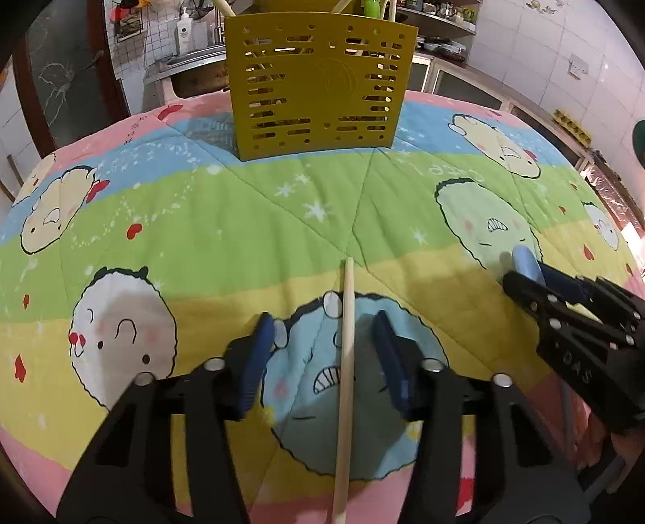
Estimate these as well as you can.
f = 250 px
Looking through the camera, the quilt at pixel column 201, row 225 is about 15.3 cm away.
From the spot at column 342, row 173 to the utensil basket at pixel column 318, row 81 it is 8.0 cm.
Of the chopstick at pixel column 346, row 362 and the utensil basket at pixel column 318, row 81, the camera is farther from the utensil basket.
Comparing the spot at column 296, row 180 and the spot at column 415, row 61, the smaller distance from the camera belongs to the spot at column 296, row 180.
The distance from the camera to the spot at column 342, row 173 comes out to 19.3 cm.
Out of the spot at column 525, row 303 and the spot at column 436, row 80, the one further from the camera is the spot at column 436, row 80.
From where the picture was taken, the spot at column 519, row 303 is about 12.9 cm away.
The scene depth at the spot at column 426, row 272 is 14.4 cm.
